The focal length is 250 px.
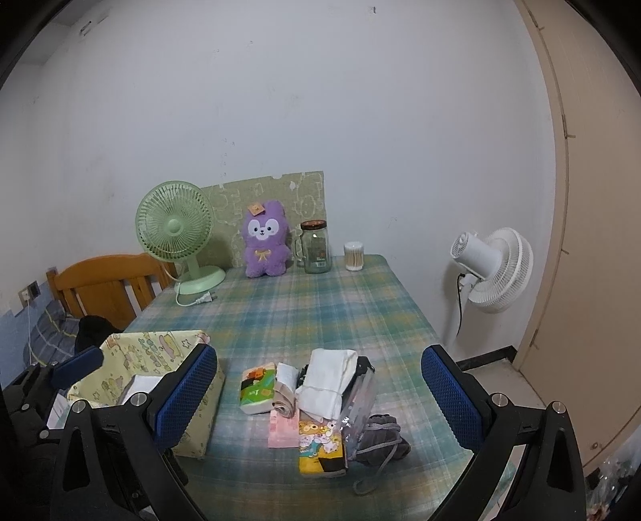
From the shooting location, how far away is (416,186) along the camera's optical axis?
714 mm

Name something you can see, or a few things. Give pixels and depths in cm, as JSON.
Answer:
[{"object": "plaid counter", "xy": [321, 305], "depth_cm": 54.0}]

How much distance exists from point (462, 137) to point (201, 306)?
963 mm

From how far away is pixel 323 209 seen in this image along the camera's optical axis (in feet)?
2.425

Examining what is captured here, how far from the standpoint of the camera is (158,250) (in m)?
0.540

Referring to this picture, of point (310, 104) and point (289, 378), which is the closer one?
point (289, 378)

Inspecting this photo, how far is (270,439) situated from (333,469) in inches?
3.52

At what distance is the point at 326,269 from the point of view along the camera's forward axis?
0.696 m

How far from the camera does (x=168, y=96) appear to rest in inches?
21.20

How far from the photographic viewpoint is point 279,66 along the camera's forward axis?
0.539m

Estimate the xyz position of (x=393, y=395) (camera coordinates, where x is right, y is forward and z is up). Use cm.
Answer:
(10.2, 29.8, -16.3)

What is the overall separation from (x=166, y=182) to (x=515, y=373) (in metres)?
1.743

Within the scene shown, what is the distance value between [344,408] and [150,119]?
96.1cm

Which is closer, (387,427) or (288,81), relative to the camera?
(387,427)

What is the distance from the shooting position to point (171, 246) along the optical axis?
0.546 metres

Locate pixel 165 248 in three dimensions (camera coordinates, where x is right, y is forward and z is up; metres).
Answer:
(-0.391, 0.542, 0.070)

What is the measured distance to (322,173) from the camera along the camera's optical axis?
695 mm

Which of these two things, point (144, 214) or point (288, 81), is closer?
point (144, 214)
